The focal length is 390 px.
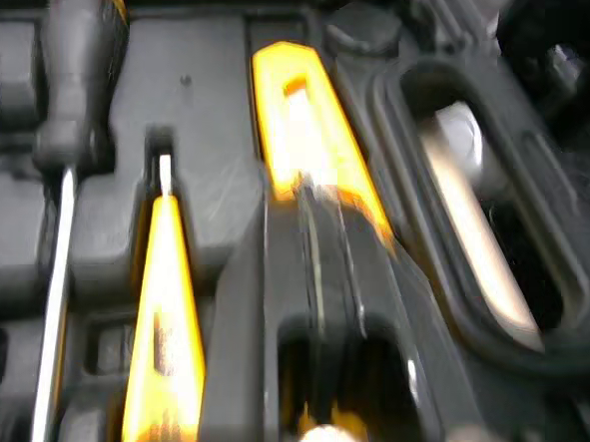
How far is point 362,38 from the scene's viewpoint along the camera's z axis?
4.85 inches

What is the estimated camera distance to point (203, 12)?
0.436 feet

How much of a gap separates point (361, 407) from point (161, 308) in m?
0.04

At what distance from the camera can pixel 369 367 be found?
6.1cm

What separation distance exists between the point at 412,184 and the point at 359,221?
0.076 ft

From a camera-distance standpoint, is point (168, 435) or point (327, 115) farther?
point (327, 115)

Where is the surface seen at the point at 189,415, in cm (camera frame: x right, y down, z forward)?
(-1.7, 3.2, 6.5)

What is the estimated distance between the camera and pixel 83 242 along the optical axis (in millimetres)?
87

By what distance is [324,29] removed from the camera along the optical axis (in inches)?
4.98

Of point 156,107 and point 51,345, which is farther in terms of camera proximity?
point 156,107

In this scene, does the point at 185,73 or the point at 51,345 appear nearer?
the point at 51,345

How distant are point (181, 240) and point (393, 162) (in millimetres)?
52

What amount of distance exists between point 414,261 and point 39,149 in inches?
3.64

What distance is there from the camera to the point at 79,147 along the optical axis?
9.4cm

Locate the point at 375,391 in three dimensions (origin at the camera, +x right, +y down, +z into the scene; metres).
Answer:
(0.013, 0.028, 0.064)

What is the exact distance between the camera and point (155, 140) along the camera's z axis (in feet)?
0.34

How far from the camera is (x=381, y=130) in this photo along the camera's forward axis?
0.310ft

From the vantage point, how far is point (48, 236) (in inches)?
3.49

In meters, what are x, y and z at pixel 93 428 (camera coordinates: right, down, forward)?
(-0.036, 0.038, 0.071)

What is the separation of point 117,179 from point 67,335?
3.7cm

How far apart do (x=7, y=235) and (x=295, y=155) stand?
0.07m
